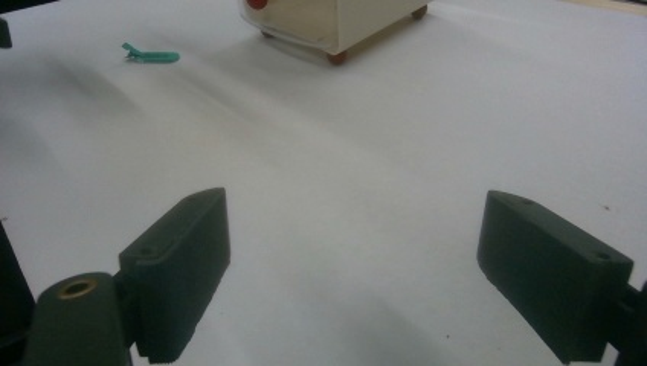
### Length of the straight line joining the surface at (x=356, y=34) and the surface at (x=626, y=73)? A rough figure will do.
21cm

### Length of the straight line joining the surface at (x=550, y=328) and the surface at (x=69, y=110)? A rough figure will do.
33cm

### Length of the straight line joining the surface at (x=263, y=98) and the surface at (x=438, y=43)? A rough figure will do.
17cm

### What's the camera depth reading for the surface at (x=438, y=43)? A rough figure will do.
31cm

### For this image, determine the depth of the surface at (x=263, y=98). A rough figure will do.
26cm

